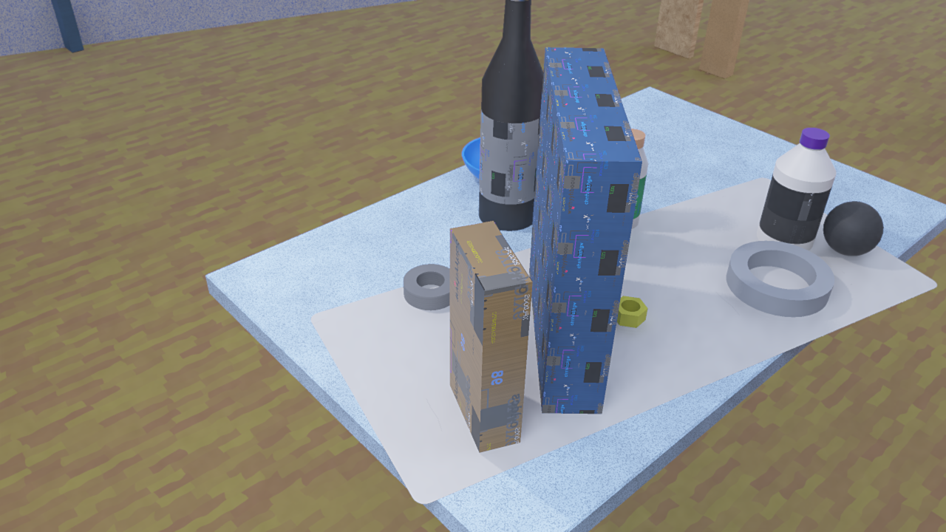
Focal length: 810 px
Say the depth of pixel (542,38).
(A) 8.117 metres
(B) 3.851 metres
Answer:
B
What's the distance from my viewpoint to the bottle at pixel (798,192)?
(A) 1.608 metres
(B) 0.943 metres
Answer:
B
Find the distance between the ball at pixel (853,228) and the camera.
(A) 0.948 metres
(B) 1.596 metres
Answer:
A
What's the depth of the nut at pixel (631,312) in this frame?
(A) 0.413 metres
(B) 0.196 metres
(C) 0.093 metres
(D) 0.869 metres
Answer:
D
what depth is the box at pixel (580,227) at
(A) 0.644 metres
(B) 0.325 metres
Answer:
A
